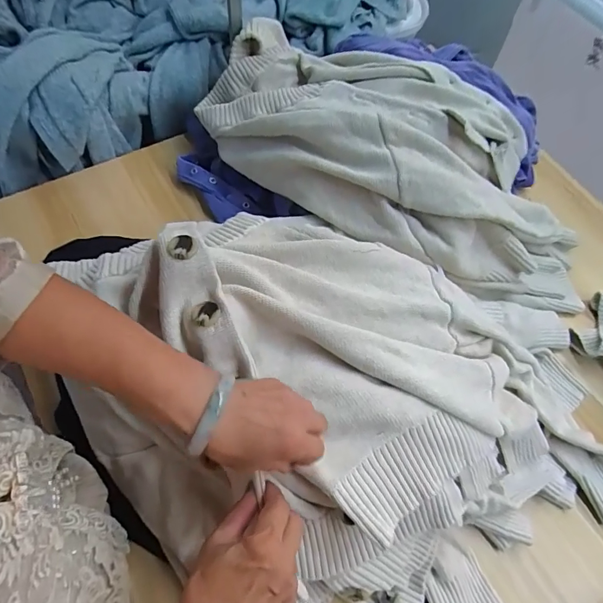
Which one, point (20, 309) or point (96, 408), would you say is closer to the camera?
point (20, 309)

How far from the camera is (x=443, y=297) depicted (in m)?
0.498

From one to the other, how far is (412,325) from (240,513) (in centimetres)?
26.4

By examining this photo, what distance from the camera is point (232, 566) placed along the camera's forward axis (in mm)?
301

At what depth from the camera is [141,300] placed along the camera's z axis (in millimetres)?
421

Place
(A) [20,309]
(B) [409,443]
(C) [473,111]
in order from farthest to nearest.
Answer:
(C) [473,111], (B) [409,443], (A) [20,309]

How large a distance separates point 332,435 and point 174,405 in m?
0.162

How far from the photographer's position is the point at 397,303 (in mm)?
475

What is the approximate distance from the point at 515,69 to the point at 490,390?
0.946 m

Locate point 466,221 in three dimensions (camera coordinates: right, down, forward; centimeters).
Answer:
(22.3, -10.8, 56.1)

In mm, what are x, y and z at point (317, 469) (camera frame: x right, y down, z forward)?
(15, 157, 389)

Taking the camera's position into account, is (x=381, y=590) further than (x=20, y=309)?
Yes

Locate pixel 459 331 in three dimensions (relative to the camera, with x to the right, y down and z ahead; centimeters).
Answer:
(18.9, 3.6, 49.8)

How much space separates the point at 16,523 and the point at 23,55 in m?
0.727

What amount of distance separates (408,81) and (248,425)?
1.847ft

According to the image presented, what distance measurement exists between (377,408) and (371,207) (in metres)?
0.293

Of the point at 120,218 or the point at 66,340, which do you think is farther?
the point at 120,218

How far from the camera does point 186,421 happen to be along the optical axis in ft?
1.017

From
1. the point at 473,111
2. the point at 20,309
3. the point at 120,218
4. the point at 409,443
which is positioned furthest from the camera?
the point at 120,218

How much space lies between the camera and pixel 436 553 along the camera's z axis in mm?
479

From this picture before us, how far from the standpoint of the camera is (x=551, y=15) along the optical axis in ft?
2.987

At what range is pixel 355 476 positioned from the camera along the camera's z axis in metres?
0.398

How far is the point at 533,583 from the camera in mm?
516
